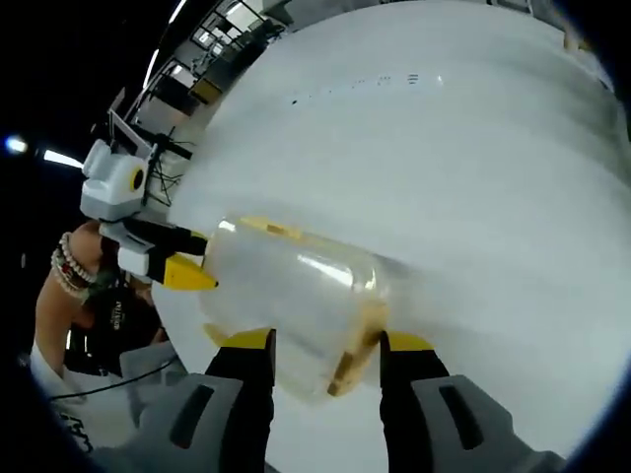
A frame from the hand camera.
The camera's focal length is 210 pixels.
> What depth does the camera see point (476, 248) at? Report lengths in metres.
Depth: 0.136 metres.
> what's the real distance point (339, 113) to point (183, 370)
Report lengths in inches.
Estimated: 23.8 inches.
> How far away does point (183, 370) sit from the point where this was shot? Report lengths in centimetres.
The camera is 33.9 centimetres from point (183, 370).
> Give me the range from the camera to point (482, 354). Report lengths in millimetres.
I'd estimate 111 millimetres.
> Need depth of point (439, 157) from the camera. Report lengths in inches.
I'd say 6.6 inches.
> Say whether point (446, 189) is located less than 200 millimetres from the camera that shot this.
Yes
